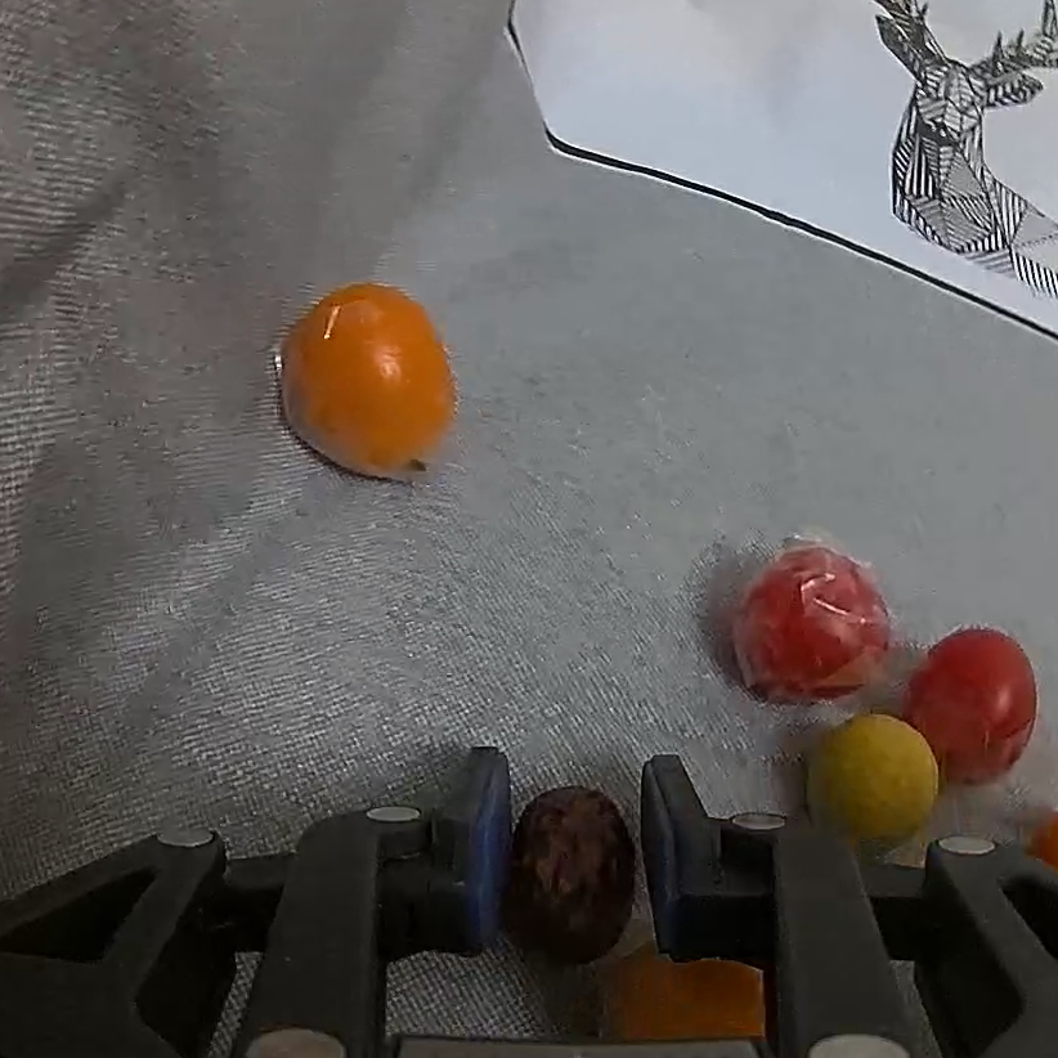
For moving the grey cloth at (21, 41) to the dark brown wrinkled date, state the direction in the image: up or down.
down
If the grey cloth at (21, 41) stays put, which way does the dark brown wrinkled date go to reach it, right or left?
left
The dark brown wrinkled date is the target. Does the orange fruit at (364, 361) need to go farther from the camera or closer to it to reach it? Answer with one word.
closer
To reach the yellow fruit at (872, 779), does the dark brown wrinkled date need to go left or right, judging by the image?
right
Relative to the orange fruit at (364, 361), which way is the yellow fruit at (872, 779) in the photo: right or left?
right
To reach where the grey cloth at (21, 41) sits, must the orange fruit at (364, 361) move closer to the camera or farther from the camera?
closer
is the orange fruit at (364, 361) more than 1 inch across
Answer yes or no.
yes
If someone slid the yellow fruit at (872, 779) over to the orange fruit at (364, 361), would it travel up or down in the frame?
up
